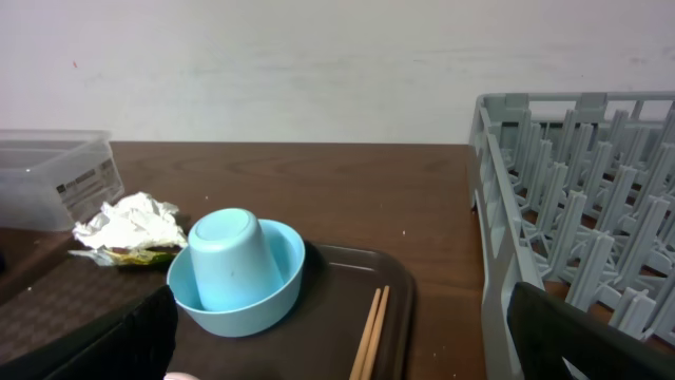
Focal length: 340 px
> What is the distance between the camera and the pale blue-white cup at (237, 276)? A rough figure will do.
~27 cm
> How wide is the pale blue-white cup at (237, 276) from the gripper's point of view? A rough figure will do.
~6 cm
